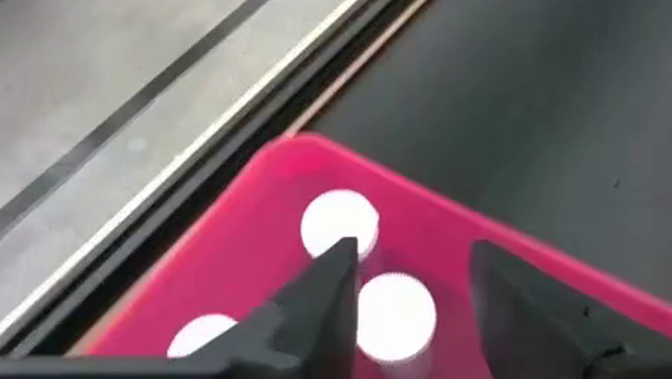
Input: Depth estimate for pixel <91, 188>, please.
(1) 53.6 inches (2) 23.3 inches (3) 35.3 inches
Output: 1
Input: From the camera, how far is pixel <622, 83>?
(1) 6.5 inches (2) 9.8 inches
Output: 2
Input: What depth does the camera see pixel <425, 131> at?
(1) 14.6 inches (2) 10.3 inches
Output: 2
Input: What distance separates pixel <21, 82> from pixel <603, 85>?
(1) 74.4 inches (2) 51.1 inches
Output: 1
Input: depth from camera for pixel <437, 11>
(1) 23.5 inches (2) 45.9 inches (3) 12.0 inches (4) 6.1 inches
Output: 3
Input: Camera-to-pixel <21, 82> range?
(1) 65.9 inches (2) 313.4 inches (3) 143.8 inches (4) 683.3 inches
Output: 1
